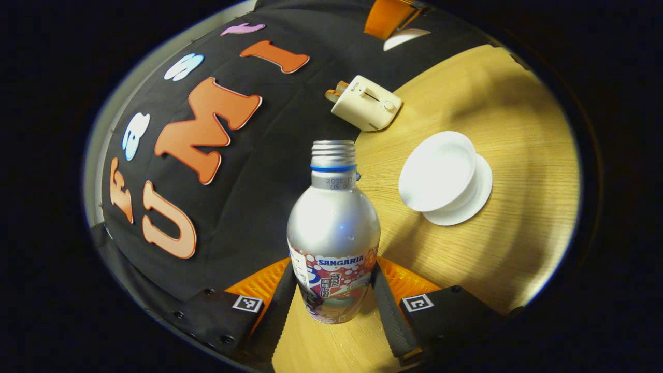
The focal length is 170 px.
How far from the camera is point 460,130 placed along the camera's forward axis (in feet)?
0.572

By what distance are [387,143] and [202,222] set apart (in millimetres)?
651

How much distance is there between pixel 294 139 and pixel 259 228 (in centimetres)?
36.7

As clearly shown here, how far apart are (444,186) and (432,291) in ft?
0.299

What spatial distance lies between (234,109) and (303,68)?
0.307 m

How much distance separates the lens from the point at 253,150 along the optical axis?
0.484 metres

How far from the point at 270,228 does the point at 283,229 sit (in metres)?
0.046

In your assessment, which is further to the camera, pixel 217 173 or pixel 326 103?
pixel 326 103

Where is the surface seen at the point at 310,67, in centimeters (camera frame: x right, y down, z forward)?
(-7.8, -51.9, 45.6)

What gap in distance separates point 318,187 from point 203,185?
537mm

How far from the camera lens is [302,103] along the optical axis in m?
0.536

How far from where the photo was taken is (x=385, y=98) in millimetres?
357

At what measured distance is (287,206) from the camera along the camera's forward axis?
0.547 m

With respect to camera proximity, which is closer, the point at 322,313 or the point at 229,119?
the point at 322,313

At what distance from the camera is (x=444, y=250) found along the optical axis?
12.0 centimetres

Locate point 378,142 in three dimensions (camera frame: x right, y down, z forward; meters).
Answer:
(0.135, -0.153, 0.440)

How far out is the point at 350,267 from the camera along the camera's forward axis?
86 mm

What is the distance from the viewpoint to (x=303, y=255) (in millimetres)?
88

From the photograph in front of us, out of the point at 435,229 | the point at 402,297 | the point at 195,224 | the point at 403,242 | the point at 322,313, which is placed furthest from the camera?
the point at 195,224

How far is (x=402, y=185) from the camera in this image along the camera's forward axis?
5.72 inches

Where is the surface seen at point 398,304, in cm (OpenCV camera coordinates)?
(3.7, 7.1, 6.3)

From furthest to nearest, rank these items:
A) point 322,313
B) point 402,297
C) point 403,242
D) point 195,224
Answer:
point 195,224
point 403,242
point 322,313
point 402,297
